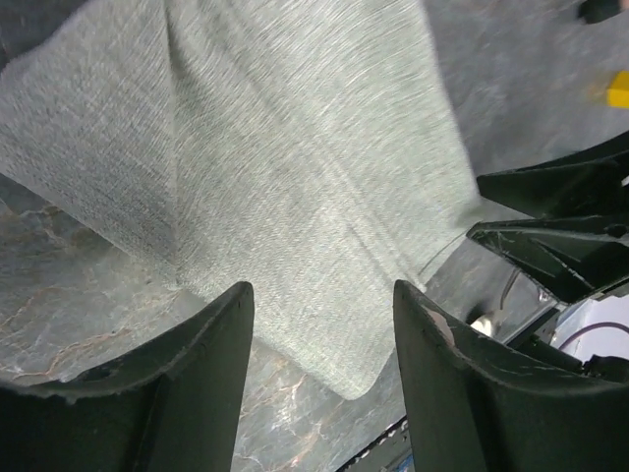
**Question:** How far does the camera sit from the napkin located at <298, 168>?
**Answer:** 18.6cm

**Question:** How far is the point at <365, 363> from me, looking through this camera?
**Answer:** 26.9cm

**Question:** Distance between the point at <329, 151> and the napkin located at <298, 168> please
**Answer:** 1.9cm

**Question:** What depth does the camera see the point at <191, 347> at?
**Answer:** 8.9cm

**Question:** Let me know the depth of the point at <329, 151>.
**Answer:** 19.4cm

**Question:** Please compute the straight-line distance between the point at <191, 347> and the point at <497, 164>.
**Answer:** 30.1cm

